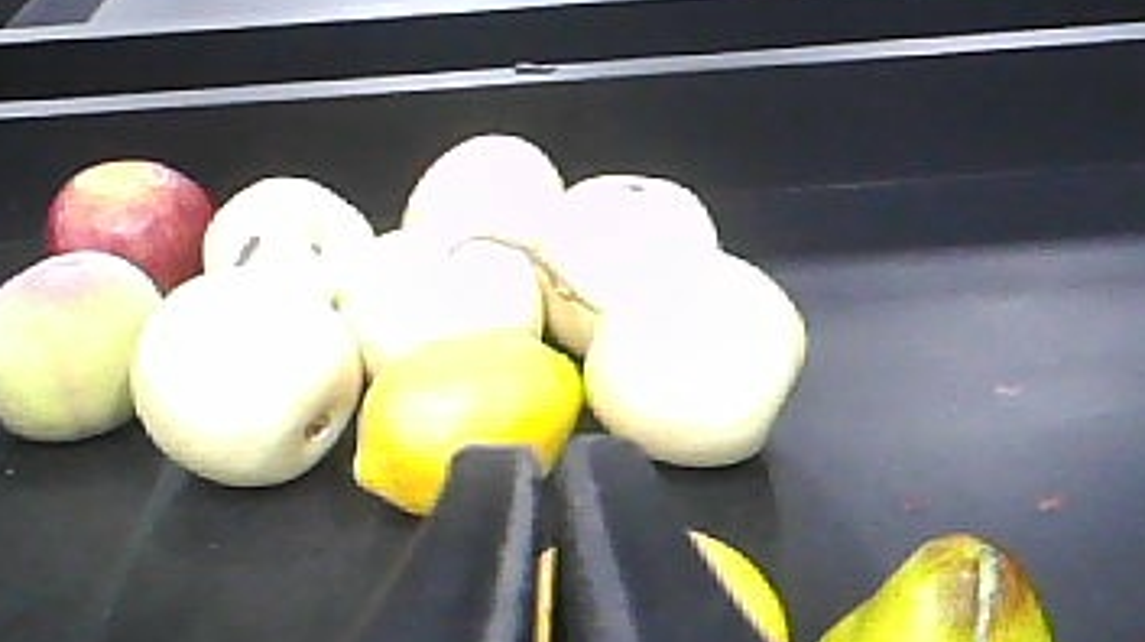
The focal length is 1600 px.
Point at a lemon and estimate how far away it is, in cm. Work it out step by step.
Position in the image: (494, 387)
Edge pixels: (359, 453), (575, 372)
Apparent size = sqrt((575 - 359)^2 + (453 - 372)^2) = 231 px
Physical size ≈ 8.6 cm
Distance from the camera = focal length * physical size / apparent size = 1600 * 8.6 / 231 = 59.6 cm
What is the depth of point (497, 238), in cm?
66.3
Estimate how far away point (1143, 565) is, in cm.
54.2
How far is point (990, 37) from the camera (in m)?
0.826
